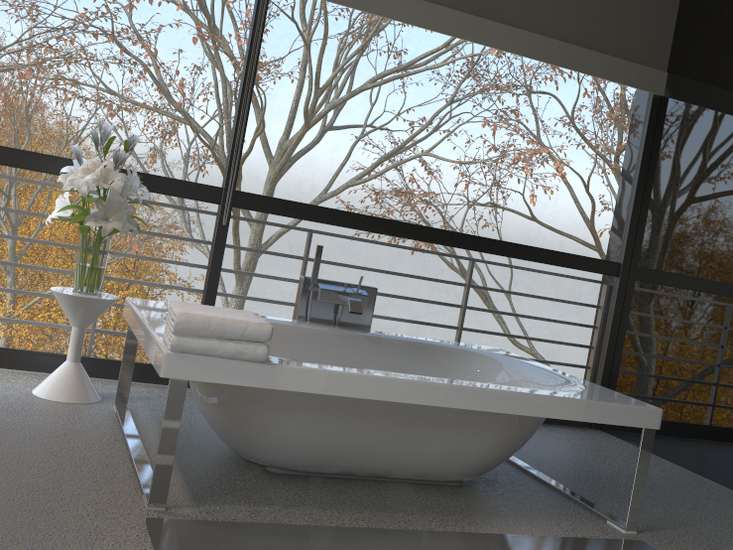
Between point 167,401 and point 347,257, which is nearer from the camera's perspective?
point 167,401

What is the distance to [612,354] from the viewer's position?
5.65 m

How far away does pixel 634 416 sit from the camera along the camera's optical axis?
3.42 metres

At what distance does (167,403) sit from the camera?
2788 mm

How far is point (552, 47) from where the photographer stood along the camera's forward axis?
524 cm

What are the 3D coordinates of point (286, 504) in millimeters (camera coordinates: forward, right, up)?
(3092, -279, -797)

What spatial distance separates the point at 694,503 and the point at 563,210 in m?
3.68

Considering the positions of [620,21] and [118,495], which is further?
[620,21]

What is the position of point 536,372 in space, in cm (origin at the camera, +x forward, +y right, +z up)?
(408, 79, -45)

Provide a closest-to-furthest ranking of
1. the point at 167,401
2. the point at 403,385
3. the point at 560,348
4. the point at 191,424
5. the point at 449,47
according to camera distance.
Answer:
the point at 167,401
the point at 403,385
the point at 191,424
the point at 560,348
the point at 449,47

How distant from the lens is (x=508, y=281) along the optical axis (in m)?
7.18

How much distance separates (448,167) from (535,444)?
271 cm

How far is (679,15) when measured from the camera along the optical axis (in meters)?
5.52

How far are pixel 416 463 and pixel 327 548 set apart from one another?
82 centimetres

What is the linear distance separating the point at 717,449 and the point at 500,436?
1.84 metres

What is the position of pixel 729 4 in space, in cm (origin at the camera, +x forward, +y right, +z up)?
(511, 215, 160)

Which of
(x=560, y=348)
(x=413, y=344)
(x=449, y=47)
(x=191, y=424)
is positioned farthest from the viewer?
(x=449, y=47)

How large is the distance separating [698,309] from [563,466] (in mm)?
1303

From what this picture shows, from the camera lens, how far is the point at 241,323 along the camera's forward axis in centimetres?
282

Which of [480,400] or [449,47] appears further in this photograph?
[449,47]

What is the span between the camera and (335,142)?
21.5 ft

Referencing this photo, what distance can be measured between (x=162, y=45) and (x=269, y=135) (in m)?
1.00

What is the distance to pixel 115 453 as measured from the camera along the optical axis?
3.34 m
